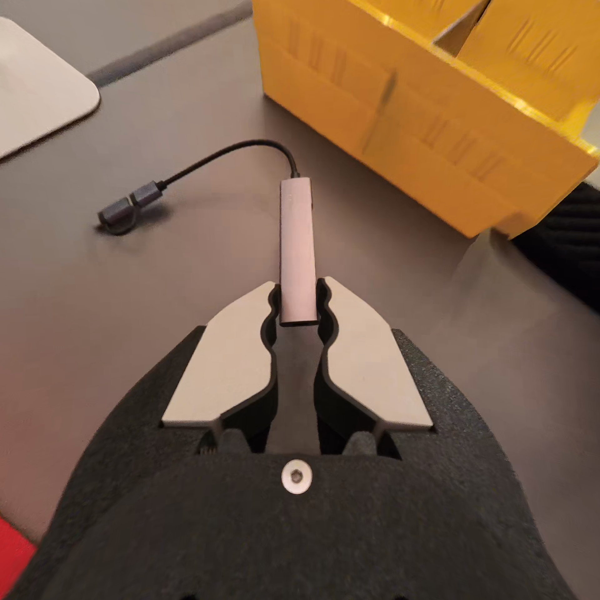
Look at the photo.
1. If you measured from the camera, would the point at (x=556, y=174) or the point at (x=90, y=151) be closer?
the point at (x=556, y=174)
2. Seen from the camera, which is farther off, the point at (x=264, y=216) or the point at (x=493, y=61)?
the point at (x=493, y=61)
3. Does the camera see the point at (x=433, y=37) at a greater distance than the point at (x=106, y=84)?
yes
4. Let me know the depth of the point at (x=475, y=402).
193 mm
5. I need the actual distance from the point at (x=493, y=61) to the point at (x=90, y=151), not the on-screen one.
420 mm
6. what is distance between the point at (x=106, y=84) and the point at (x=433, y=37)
358 mm
